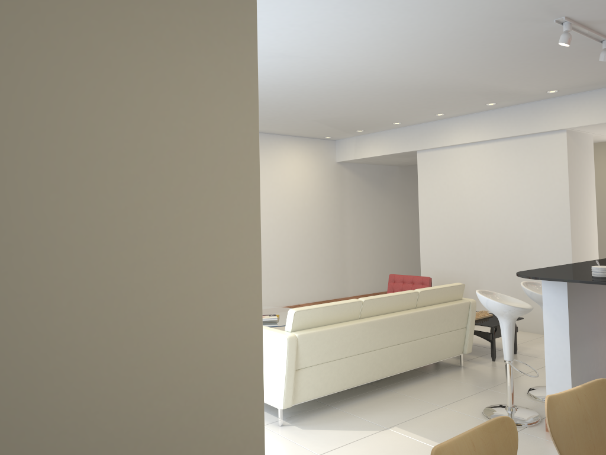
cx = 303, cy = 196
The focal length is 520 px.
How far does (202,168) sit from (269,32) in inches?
105

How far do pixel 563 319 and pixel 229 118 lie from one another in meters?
3.13

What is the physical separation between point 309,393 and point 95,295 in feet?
9.87

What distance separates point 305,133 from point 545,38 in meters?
5.27

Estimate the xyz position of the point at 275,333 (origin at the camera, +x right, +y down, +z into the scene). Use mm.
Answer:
(-220, 1099, 4197)

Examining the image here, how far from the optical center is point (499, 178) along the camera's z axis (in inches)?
303

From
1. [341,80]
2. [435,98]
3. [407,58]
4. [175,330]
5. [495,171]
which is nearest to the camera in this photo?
[175,330]

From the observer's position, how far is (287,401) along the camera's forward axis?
4134 mm

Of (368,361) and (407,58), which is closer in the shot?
(368,361)

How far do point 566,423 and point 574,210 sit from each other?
5.45 meters

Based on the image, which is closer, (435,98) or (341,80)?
(341,80)

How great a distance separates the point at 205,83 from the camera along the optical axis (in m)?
2.00

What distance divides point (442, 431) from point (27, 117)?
3.69 m

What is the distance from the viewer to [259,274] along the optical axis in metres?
2.12

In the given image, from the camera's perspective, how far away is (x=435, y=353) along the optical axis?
5.35m

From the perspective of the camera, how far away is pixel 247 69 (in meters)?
2.13

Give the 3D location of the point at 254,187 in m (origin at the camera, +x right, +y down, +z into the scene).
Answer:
(-0.20, -0.04, 2.12)

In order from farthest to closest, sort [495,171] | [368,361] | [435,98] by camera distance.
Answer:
[495,171] > [435,98] > [368,361]

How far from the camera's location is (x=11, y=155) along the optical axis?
1.58 m

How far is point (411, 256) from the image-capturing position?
11.6 metres

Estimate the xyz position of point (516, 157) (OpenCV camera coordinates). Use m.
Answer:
(3.06, -0.56, 7.49)

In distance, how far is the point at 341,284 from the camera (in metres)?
10.3

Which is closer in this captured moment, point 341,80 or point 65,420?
point 65,420
